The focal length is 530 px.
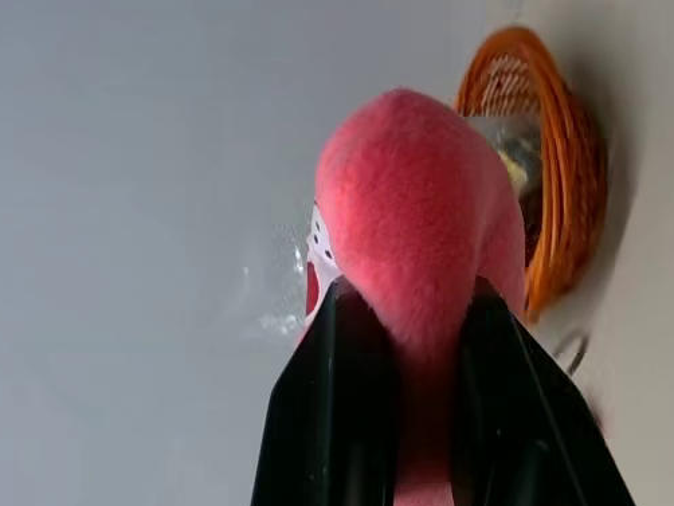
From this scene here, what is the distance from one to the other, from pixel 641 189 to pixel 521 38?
152 mm

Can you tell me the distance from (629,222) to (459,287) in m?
0.334

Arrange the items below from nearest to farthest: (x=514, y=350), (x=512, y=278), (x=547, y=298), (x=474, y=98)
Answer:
(x=514, y=350)
(x=512, y=278)
(x=547, y=298)
(x=474, y=98)

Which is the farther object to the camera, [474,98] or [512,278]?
[474,98]

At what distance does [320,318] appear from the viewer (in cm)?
7.1

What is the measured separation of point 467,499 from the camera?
0.067 m

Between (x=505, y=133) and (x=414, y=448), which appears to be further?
(x=505, y=133)

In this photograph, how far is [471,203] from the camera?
7.4 centimetres

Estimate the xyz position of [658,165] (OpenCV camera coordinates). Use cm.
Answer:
(20.3, -5.5, 32.3)

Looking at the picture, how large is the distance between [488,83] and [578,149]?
7.14 inches

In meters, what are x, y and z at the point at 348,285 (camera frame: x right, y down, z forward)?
(0.002, 0.005, 0.075)

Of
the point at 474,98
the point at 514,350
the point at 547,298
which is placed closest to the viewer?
the point at 514,350

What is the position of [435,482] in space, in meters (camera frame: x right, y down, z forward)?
(0.014, 0.033, 0.076)

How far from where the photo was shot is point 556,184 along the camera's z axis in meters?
0.331

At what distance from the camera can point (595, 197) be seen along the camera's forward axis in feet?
1.172

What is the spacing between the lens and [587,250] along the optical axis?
365mm

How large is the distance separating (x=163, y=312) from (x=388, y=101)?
62.1cm

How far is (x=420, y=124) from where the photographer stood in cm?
7.5

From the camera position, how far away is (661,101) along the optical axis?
324 millimetres

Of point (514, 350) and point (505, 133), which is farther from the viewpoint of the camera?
point (505, 133)

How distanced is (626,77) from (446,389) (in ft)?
1.239

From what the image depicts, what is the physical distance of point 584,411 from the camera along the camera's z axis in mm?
63

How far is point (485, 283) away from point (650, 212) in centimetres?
30.8
